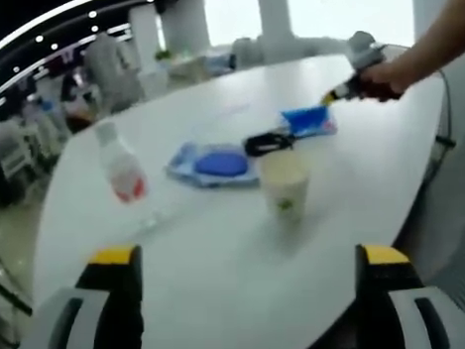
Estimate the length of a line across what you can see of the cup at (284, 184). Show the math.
True size: about 9.7 cm
Endpoints: (282, 151), (288, 221)
Apparent size = sqrt((288 - 282)^2 + (221 - 151)^2) = 70 px
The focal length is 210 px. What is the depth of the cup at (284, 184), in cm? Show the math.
Depth = focal length * true size / apparent size = 210 * 9.7 / 70 = 29.1 cm
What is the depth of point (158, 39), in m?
4.58
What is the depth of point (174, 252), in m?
0.26
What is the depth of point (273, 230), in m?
0.28
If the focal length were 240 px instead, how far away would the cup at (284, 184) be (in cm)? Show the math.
Depth = focal length * true size / apparent size = 240 * 9.7 / 70 = 33.3 cm
